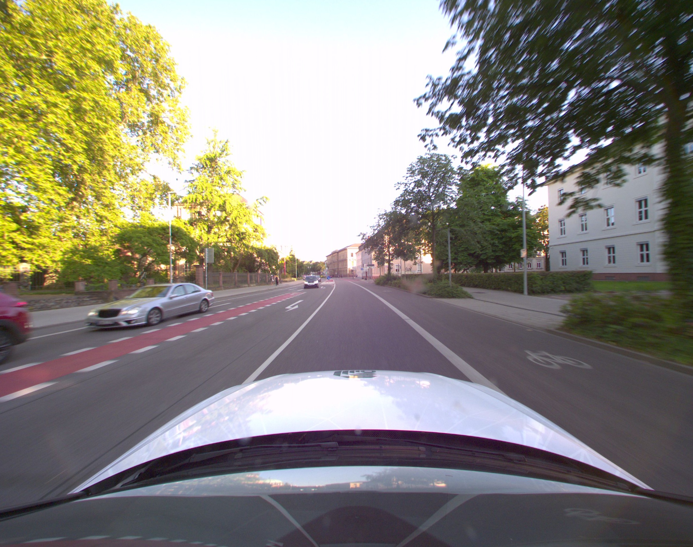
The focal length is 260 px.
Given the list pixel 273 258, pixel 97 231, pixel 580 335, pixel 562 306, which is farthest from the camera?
pixel 273 258

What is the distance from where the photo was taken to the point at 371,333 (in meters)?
6.63

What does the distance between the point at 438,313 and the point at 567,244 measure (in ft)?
109

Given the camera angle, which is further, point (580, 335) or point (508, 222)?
point (508, 222)

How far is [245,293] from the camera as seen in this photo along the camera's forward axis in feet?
84.5

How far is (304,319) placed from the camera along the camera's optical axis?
8920 millimetres

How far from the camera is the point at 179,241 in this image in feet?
71.7

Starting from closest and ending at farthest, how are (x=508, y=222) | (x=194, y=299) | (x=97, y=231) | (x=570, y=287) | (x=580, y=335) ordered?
1. (x=580, y=335)
2. (x=194, y=299)
3. (x=570, y=287)
4. (x=508, y=222)
5. (x=97, y=231)

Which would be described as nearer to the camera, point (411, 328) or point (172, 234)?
point (411, 328)

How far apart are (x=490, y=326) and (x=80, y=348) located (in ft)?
34.0

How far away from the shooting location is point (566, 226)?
3283 cm

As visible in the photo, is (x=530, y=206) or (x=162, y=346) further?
(x=530, y=206)

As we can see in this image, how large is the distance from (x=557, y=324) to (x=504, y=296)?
931cm

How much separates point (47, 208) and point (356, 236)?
96.0 feet

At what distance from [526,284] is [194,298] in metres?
18.2

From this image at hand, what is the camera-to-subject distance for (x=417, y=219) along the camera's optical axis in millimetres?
19358

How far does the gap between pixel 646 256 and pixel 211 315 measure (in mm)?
35859

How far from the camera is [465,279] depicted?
2509cm

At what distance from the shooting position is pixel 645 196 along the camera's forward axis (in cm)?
2391

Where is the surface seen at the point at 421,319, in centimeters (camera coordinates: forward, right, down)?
(865, 234, 157)

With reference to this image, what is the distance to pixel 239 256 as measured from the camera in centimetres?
4223

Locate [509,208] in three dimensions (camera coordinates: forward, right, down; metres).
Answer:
(28.99, 17.67, -6.99)

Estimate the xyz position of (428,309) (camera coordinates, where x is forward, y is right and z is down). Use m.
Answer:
(11.11, 3.32, 1.58)
